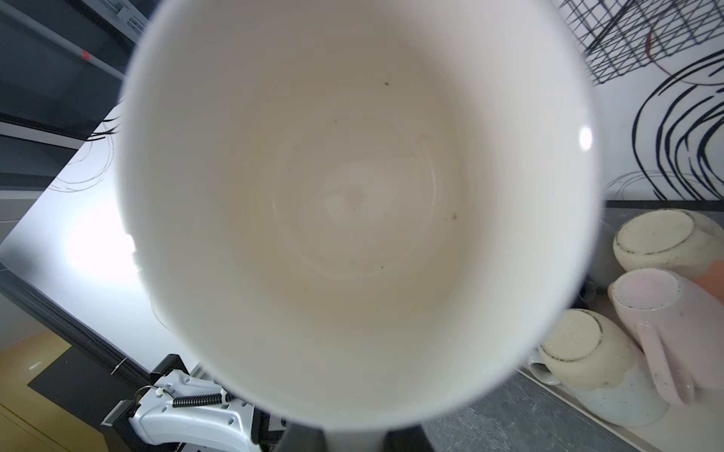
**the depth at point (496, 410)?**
Approximately 0.405 metres.

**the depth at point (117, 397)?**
Approximately 0.698 metres.

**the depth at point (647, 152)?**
Approximately 0.414 metres.

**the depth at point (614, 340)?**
Approximately 0.270 metres.

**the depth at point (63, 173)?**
Approximately 0.624 metres.

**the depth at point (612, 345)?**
Approximately 0.267 metres.

